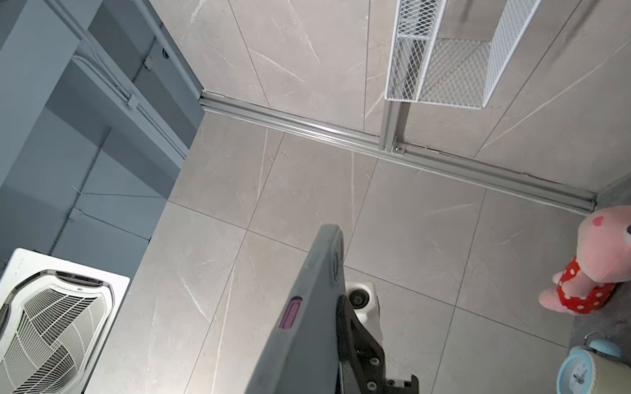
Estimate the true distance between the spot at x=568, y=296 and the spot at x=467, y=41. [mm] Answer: 399 millimeters.
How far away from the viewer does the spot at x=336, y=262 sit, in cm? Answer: 20.5 centimeters.
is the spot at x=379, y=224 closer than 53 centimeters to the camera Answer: No.
